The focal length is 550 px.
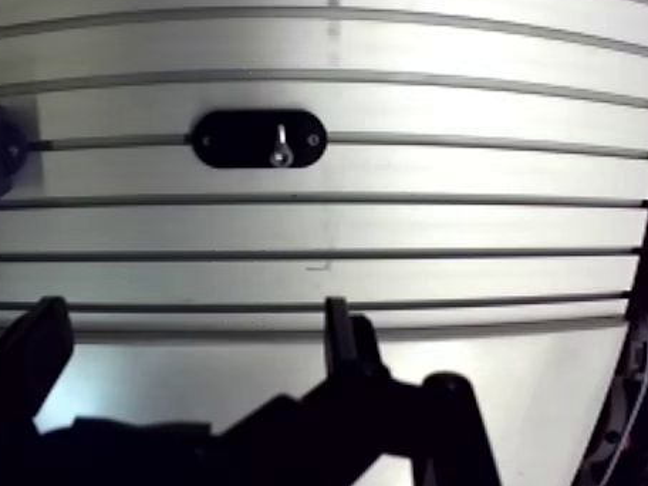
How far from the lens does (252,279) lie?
465 millimetres

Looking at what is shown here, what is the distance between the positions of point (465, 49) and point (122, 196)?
0.31m

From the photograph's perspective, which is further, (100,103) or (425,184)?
(425,184)

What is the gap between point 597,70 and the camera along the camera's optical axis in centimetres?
42.8

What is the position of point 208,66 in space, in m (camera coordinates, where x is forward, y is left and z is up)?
(0.398, 0.088, 0.137)

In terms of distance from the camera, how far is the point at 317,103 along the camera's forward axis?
0.42m

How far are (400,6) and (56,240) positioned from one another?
348 millimetres

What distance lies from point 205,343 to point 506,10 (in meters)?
0.39

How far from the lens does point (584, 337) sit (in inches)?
20.13

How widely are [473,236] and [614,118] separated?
17.8 cm

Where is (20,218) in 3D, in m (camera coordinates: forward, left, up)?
(0.424, 0.265, 0.023)

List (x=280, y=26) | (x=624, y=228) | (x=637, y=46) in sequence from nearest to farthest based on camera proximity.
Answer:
(x=280, y=26) → (x=637, y=46) → (x=624, y=228)

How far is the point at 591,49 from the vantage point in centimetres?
42.1

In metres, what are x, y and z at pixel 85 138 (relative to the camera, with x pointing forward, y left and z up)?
(0.413, 0.195, 0.087)

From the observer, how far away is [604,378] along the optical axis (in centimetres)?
53.3

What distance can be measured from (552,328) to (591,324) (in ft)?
0.17

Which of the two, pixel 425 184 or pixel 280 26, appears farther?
pixel 425 184

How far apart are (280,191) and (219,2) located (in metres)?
0.16

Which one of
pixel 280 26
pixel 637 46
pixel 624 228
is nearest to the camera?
pixel 280 26

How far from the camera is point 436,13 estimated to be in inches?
15.91

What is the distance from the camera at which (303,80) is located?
413 millimetres

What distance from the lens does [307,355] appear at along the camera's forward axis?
19.15 inches
